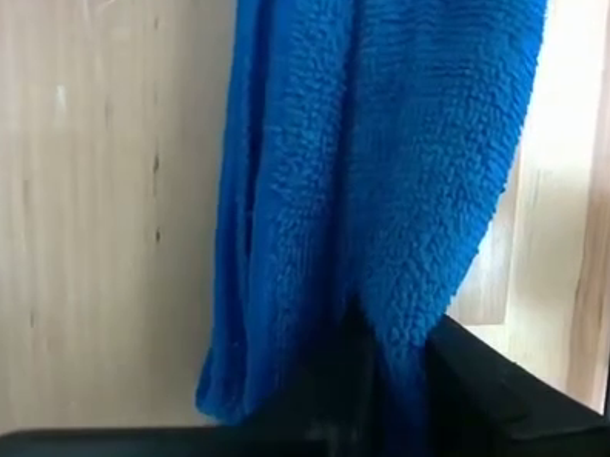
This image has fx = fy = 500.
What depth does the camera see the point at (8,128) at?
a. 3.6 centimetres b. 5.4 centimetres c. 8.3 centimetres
c.
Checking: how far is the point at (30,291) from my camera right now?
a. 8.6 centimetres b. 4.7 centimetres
a.
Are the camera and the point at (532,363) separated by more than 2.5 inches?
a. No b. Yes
b.
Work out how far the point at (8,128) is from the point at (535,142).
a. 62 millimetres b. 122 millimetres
b.
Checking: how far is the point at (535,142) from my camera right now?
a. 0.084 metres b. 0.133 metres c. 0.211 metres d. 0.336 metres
b.
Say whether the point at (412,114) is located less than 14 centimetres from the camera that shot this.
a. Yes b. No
a.
